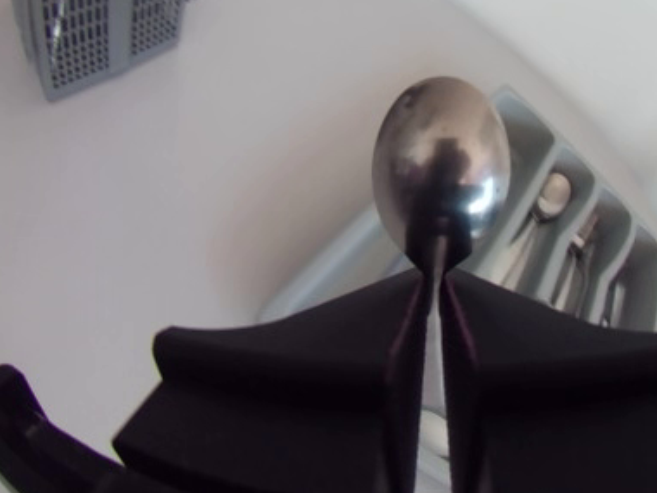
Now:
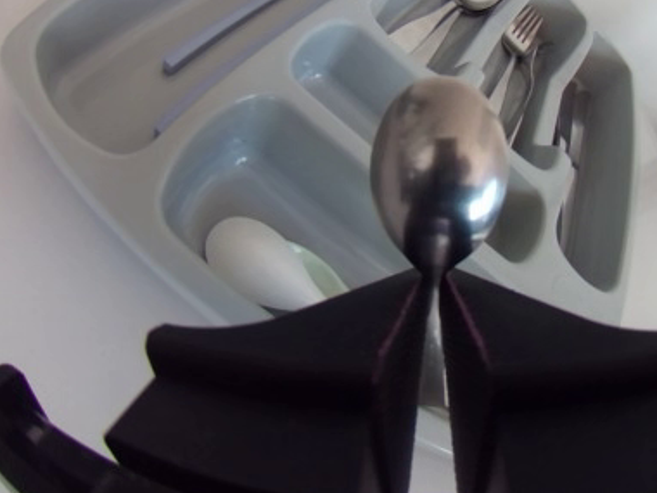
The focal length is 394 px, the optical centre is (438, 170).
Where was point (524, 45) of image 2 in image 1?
[582, 243]
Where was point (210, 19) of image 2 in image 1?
[377, 266]
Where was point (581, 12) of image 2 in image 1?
[627, 209]
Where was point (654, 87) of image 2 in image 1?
out of view
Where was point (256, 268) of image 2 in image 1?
[429, 432]
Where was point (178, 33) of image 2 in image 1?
[359, 280]
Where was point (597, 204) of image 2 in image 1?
hidden
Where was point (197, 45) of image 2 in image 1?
hidden
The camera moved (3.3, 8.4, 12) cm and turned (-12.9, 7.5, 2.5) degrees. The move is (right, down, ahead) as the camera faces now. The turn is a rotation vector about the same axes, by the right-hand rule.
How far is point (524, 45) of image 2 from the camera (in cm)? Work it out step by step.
Same point in image 1: (582, 243)
Lens distortion: too large to triangulate
Depth ≈ 31.8 cm
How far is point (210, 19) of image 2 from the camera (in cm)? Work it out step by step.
Same point in image 1: (377, 266)
Lens distortion: too large to triangulate
Depth ≈ 16.1 cm
